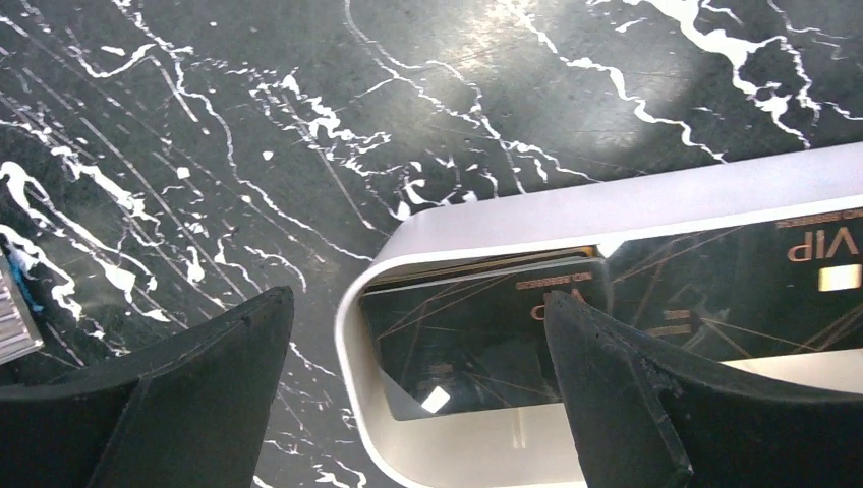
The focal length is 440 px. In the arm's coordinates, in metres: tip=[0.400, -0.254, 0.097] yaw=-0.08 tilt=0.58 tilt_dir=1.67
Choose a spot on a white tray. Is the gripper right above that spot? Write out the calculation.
White tray: pixel (496, 447)
Spot straight below the gripper: (418, 293)
Error right in the picture ~ 0.031 m
Error up in the picture ~ -0.072 m
Picture right, in the arm's axes = (cos(yaw), sin(yaw)) = (cos(-0.08), sin(-0.08)) = (0.997, -0.080)
Picture up, in the arm's axes = (-sin(yaw), cos(yaw)) = (0.080, 0.997)
Move = error right * picture right + error up * picture up = 0.031 * (0.997, -0.080) + (-0.072) * (0.080, 0.997) = (0.025, -0.074) m
New position = tip + move = (0.400, -0.254) + (0.025, -0.074) = (0.425, -0.328) m
Distance to move = sqrt(0.025**2 + (-0.074)**2) = 0.078 m
Lined up (within 0.02 m)? 0.078 >= 0.02, so no
